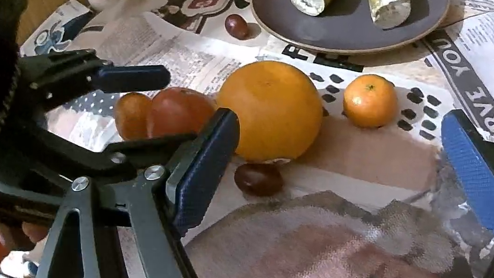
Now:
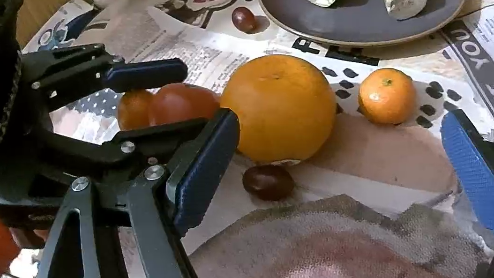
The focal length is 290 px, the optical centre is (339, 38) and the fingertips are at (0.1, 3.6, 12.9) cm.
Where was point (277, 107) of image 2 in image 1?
[270, 109]
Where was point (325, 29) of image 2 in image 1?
[313, 37]
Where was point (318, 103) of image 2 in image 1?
[307, 107]
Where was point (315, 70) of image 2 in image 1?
[304, 76]
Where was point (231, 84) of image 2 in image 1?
[225, 87]
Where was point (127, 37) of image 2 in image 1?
[124, 40]
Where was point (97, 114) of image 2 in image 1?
[95, 113]
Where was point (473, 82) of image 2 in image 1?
[453, 89]
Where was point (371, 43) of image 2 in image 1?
[357, 51]
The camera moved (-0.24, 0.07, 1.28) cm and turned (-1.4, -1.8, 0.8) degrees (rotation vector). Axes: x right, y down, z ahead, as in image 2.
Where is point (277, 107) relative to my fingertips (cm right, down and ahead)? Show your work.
Match in image 1: (270, 109)
Lens distortion: small
Without the rotation = (270, 109) rotated by (1.4, 1.8, -0.8) degrees = (281, 102)
Disparity in y = 102 - 107 = -5 px, too small to triangulate
Depth by eye: about 13.0 cm
Right of the camera: about -2.9 cm
Down from the camera: about 3.2 cm
Offset = (right, down, depth) - fingertips = (-2.9, 3.2, 13.0) - (0.1, 3.6, 12.9) = (-3.0, -0.4, 0.1) cm
Between the fingers? maybe
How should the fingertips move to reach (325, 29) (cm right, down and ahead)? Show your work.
Match in image 1: (313, 37)
Lens distortion: small
Without the rotation = (313, 37) rotated by (1.4, 1.8, -0.8) degrees = (322, 30)
Disparity in x = 322 - 325 = -3 px, too small to triangulate
Depth by eye: about 22.8 cm
Right of the camera = (x - centre x) * depth / focal length = (325 - 339) * 22.8 / 290 = -1.1 cm
Down from the camera = (y - centre y) * depth / focal length = (29 - 38) * 22.8 / 290 = -0.7 cm
Offset = (right, down, depth) - fingertips = (-1.1, -0.7, 22.8) - (0.1, 3.6, 12.9) = (-1.2, -4.3, 9.9) cm
Between the fingers? no
